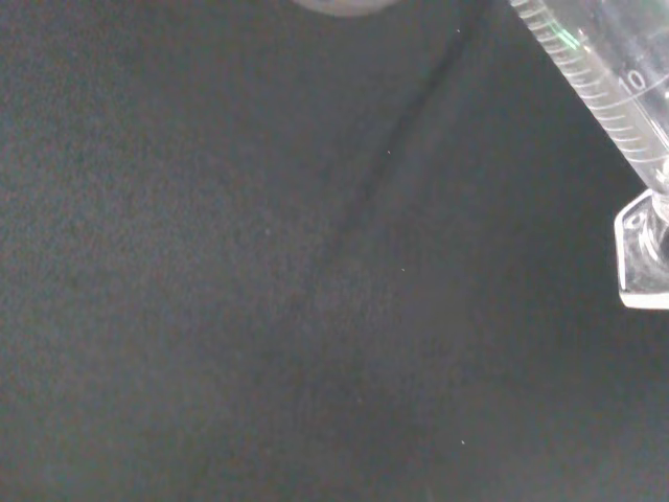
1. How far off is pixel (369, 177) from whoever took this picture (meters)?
~0.309 m
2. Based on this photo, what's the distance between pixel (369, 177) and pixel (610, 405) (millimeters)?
~215 mm
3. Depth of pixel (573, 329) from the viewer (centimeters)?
~36.7 cm
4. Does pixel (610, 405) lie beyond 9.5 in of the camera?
yes
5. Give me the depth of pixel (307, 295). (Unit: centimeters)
~32.0 cm
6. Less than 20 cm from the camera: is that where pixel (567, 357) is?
no
